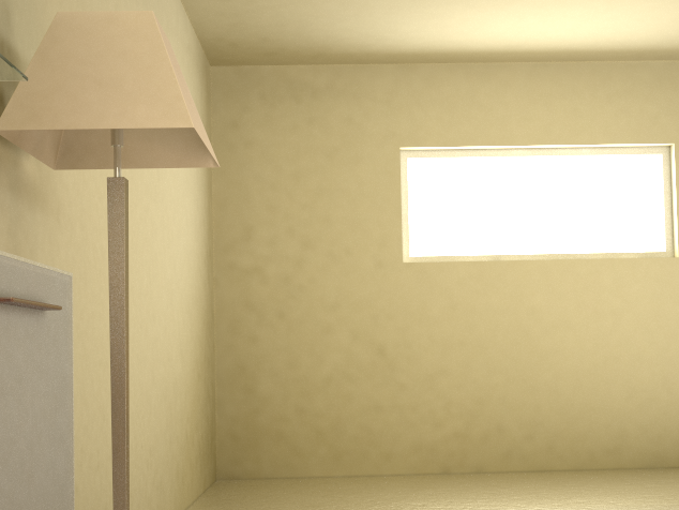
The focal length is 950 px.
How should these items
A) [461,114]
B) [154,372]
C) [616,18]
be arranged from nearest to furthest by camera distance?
[154,372] < [616,18] < [461,114]

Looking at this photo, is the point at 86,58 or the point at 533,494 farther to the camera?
the point at 533,494

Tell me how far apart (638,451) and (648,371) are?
1.93 feet

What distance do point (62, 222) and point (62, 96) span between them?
2.69ft

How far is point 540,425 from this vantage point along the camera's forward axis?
22.2 ft

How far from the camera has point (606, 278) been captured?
22.6 ft

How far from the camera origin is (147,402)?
175 inches

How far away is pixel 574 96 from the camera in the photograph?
23.0 ft

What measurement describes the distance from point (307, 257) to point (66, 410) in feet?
16.6

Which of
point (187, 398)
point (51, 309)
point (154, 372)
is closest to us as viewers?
point (51, 309)

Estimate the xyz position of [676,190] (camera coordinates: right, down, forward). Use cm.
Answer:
(248, -48, 694)

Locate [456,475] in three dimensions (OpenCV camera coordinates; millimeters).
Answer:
(836, 1568, 6662)

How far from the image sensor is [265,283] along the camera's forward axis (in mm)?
6878

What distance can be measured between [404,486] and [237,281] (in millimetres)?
1917

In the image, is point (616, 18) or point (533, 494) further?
point (616, 18)

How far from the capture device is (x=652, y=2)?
590cm

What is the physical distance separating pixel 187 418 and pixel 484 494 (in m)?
1.85

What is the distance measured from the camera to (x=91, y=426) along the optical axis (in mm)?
3463

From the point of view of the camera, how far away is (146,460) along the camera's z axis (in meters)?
4.38

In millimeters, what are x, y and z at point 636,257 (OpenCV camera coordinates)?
(2204, 20, 6980)

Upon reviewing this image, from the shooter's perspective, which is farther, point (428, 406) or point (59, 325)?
point (428, 406)

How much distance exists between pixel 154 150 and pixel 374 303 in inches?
161

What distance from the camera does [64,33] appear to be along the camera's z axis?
255 centimetres
